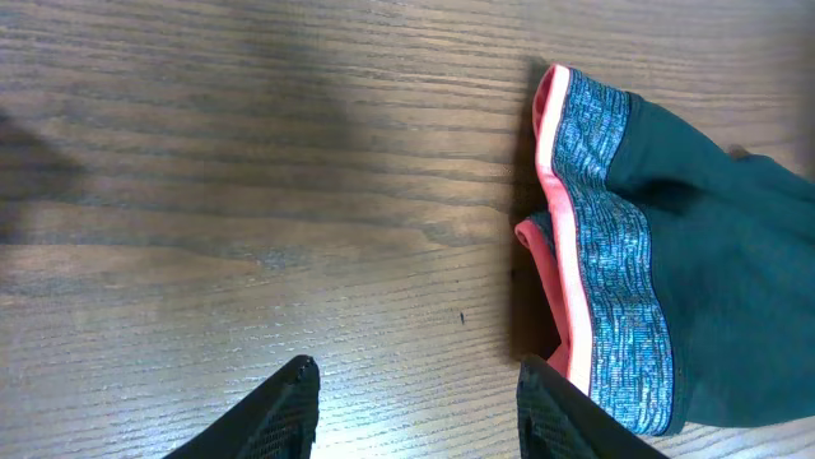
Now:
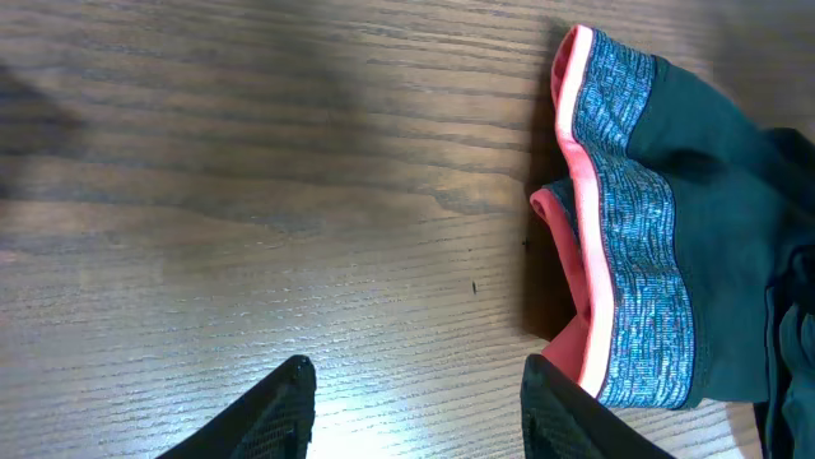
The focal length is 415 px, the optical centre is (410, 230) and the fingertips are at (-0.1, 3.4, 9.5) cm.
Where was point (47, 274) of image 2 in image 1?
[44, 316]
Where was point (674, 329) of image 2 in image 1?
[653, 356]
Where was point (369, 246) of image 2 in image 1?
[359, 280]
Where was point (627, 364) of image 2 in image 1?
[607, 391]
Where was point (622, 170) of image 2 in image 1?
[598, 202]
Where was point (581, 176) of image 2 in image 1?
[559, 209]
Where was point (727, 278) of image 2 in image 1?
[705, 305]
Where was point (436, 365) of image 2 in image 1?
[426, 395]
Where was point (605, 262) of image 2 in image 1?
[583, 292]
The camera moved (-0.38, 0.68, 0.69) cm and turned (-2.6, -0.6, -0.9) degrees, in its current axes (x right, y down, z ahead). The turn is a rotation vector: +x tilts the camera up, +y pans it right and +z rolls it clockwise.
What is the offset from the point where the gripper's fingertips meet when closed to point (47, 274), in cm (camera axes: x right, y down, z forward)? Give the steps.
Same point in image 1: (44, 316)
Lens distortion: small
Without the rotation = (44, 316) rotated by (2.6, 0.6, 0.9) degrees = (53, 290)
Disparity in y = 290 - 274 = 16 px
Pixels from centre = 290 - 230 = 60 px
Depth = (focal length × move down - pixels from centre × move ahead) / disparity = (415 × 0.68 - 60 × 0.69) / 16 = (282.2 - 41.4) / 16 = 240.8 / 16 = 15.1 cm
Right of the camera ≈ -13.4 cm
Down from the camera ≈ 1.7 cm
Offset = (right, down, depth) - fingertips = (-13.4, 1.7, 15.1) - (-0.1, 3.4, 9.5) = (-13.3, -1.7, 5.6) cm
Between the fingers? no
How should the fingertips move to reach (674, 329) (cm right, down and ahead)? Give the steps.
Same point in image 1: (653, 356)
Lens distortion: small
Without the rotation = (653, 356) rotated by (2.6, 0.6, 0.9) degrees = (654, 340)
Disparity in x = 654 - 674 = -20 px
Pixels from centre = 654 - 410 = 244 px
Depth = (focal length × move right - pixels from centre × move ahead) / disparity = (415 × (-0.38) - 244 × 0.69) / (-20) = (-157.7 - 168.36) / (-20) = -326.06 / (-20) = 16.3 cm
Right of the camera = (x - centre x) × depth / focal length = (674 - 410) × 16.3 / 415 = 10.4 cm
Down from the camera = (y - centre y) × depth / focal length = (329 - 230) × 16.3 / 415 = 3.9 cm
Offset = (right, down, depth) - fingertips = (10.4, 3.9, 16.3) - (-0.1, 3.4, 9.5) = (10.5, 0.5, 6.8) cm
Between the fingers? no
